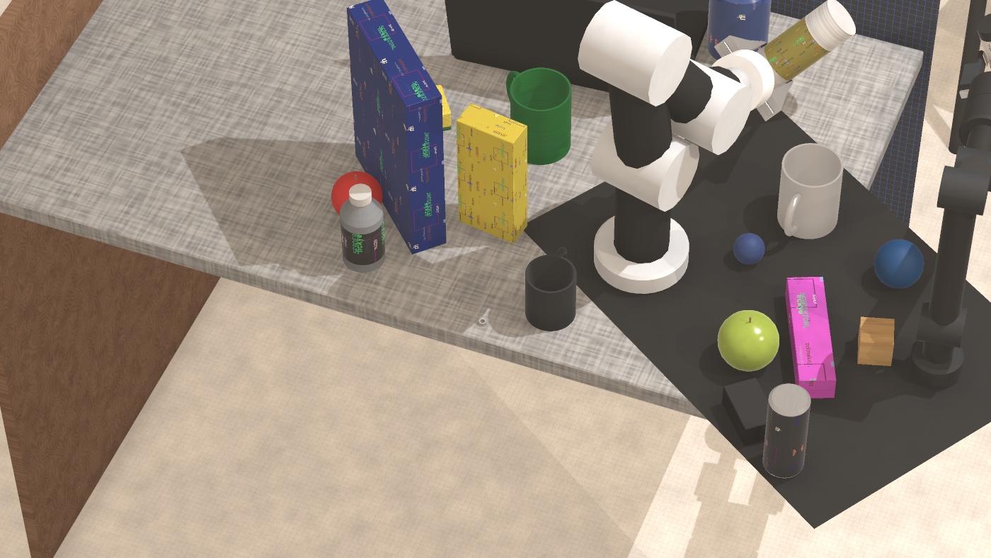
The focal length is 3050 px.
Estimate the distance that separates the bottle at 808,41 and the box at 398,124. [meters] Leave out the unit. 0.60
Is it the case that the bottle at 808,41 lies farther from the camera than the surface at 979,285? No
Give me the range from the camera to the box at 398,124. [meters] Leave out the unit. 4.01
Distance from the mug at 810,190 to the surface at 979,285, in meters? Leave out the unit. 1.27
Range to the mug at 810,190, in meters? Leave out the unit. 4.10
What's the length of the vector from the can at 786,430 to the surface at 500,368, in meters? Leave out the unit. 1.40
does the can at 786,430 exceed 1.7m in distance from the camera Yes
